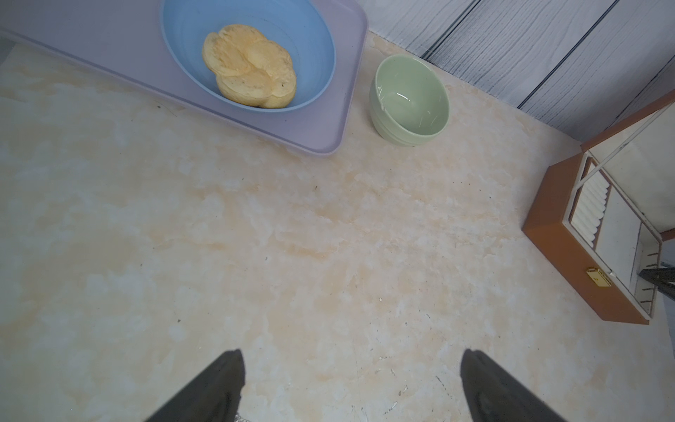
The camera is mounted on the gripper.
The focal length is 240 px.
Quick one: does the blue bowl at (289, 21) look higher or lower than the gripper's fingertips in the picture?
Higher
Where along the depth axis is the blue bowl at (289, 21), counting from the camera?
Around 32.4 cm
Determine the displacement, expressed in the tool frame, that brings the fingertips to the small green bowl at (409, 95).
Right 9.5 cm, up 8.6 cm, forward 32.5 cm
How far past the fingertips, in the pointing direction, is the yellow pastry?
Around 25.2 cm
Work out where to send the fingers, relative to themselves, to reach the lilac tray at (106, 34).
Left 25.4 cm, up 14.2 cm, forward 24.8 cm
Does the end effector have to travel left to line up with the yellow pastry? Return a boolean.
True
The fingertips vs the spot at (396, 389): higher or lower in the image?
Higher
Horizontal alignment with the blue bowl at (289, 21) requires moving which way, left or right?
Left
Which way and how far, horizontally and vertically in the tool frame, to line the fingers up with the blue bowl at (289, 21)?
Left 7.5 cm, up 17.2 cm
